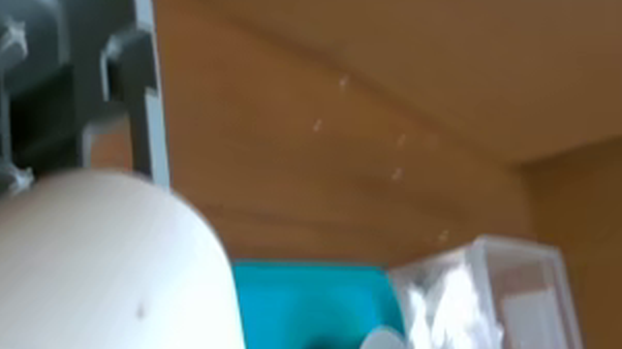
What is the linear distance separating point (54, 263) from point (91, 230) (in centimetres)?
1.3

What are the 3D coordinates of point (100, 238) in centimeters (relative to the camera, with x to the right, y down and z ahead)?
(-3.0, 0.9, 9.4)

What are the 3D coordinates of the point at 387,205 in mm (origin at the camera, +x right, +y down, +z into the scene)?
(76, 33, 687)

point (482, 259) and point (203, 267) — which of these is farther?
point (482, 259)

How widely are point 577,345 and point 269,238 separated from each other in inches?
19.55

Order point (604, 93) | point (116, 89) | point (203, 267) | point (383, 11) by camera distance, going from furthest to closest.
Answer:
point (604, 93)
point (383, 11)
point (116, 89)
point (203, 267)

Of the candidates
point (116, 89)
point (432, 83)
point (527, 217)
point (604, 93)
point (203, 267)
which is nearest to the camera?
point (203, 267)

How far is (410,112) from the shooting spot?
0.819 m

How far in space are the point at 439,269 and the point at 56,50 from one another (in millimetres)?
449

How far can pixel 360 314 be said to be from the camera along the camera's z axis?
0.570 metres

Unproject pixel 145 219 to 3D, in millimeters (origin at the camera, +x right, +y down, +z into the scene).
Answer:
(-27, 8, 109)

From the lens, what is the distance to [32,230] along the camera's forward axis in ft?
0.299

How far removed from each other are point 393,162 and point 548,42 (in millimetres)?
189

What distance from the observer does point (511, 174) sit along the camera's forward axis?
1.163m

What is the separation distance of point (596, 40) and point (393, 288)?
32.9 centimetres

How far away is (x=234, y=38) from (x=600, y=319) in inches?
34.60

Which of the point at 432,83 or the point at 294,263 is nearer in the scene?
the point at 294,263

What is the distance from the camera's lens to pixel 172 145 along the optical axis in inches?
16.89

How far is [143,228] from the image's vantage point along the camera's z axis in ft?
0.346

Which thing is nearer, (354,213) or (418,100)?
(354,213)

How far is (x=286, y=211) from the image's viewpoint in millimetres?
522

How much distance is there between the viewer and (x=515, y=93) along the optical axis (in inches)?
32.71

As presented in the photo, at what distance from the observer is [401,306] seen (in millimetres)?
615
